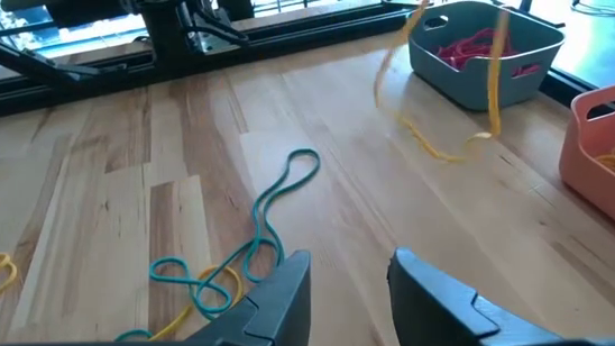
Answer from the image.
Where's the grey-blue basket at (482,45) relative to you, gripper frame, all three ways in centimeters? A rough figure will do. 17 centimeters to the right / 8 centimeters up / 34 centimeters forward
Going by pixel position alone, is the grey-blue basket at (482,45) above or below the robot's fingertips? above
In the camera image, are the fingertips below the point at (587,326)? no
